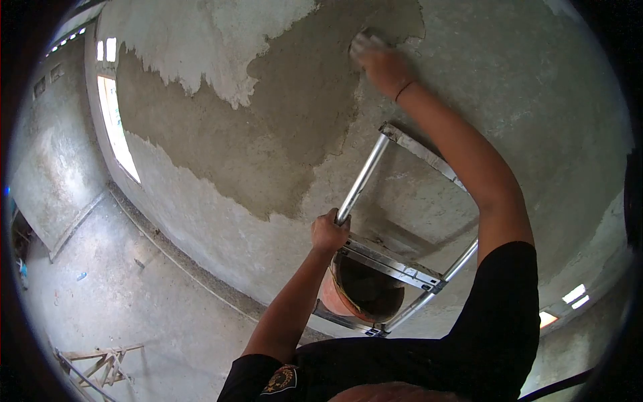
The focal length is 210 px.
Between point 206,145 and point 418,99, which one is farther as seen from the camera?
point 206,145

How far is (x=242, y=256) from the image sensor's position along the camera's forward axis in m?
1.363

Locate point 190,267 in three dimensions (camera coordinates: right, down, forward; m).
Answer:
(-1.732, 0.861, 2.154)

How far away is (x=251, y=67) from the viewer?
446mm

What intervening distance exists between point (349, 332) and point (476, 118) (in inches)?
118.62

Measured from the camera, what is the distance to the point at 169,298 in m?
1.874

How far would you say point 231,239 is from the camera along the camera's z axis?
1248mm

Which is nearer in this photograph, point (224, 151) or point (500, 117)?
point (500, 117)

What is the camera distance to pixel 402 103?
332 millimetres

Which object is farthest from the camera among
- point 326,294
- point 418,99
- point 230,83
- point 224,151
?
point 224,151

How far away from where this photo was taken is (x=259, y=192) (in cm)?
79.4

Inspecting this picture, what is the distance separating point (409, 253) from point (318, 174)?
45.6 cm

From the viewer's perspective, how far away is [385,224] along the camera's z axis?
2.181ft

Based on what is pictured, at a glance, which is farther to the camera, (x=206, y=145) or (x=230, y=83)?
(x=206, y=145)

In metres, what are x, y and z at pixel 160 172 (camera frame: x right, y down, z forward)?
(-1.157, -0.196, 1.105)

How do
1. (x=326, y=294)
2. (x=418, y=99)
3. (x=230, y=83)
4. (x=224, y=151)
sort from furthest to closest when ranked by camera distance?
(x=224, y=151) → (x=326, y=294) → (x=230, y=83) → (x=418, y=99)

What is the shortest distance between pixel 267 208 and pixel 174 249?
7.727 ft

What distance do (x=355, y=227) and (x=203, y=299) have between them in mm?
2421

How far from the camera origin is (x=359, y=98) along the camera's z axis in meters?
0.420

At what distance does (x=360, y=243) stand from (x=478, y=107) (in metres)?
0.449

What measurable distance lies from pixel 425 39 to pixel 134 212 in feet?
12.741

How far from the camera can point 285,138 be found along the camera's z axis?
1.889 feet

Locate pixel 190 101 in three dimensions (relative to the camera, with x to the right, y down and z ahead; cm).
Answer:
(-50.9, -37.7, 59.4)
